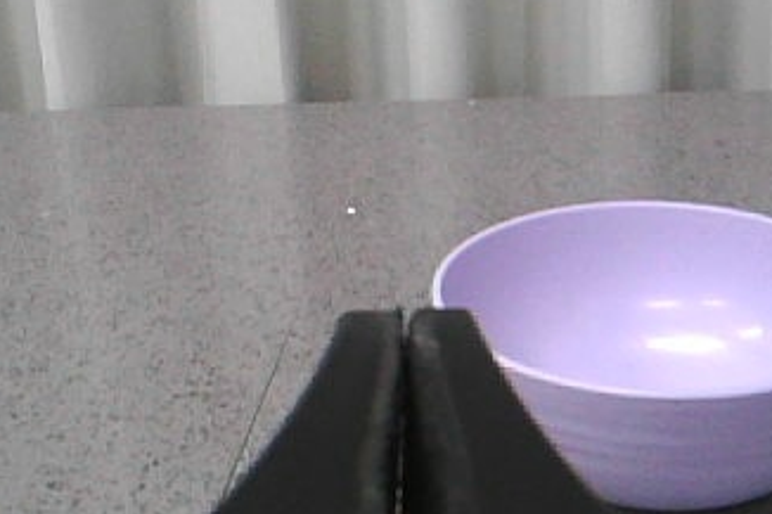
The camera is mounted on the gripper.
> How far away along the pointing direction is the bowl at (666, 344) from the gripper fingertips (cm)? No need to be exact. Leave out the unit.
24
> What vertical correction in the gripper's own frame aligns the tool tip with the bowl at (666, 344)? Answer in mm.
down 146
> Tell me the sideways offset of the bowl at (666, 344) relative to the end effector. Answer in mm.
right 89
